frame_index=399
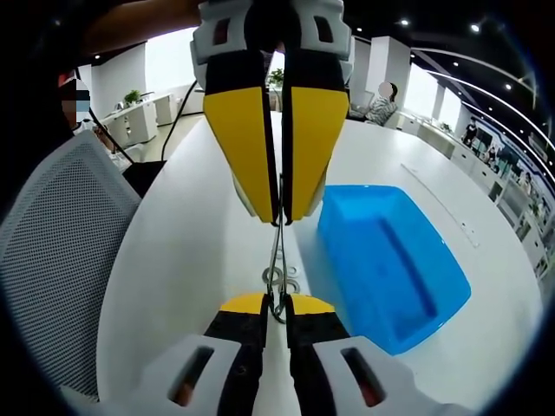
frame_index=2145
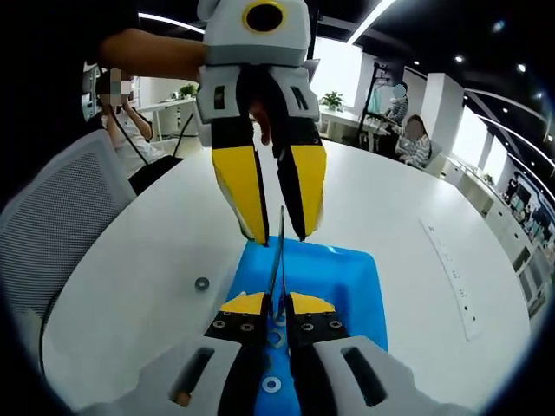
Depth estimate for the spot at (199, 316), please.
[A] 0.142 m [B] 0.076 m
A
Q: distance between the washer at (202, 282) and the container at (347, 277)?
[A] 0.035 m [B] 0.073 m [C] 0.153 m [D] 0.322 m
C
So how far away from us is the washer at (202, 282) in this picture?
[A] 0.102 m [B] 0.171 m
B
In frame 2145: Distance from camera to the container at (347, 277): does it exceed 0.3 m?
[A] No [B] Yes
A
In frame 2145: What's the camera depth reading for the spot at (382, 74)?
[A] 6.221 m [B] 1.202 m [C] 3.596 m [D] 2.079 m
B
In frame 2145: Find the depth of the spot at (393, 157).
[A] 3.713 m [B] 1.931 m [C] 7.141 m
B
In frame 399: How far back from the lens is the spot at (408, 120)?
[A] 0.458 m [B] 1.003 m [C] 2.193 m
C
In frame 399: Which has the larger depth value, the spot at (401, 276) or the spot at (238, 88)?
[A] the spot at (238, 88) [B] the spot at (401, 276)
B
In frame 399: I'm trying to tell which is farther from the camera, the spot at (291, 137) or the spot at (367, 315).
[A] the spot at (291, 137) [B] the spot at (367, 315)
B
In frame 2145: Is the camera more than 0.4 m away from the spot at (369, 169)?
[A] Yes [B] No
A
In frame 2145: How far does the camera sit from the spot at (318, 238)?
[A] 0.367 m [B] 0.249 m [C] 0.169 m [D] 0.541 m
B
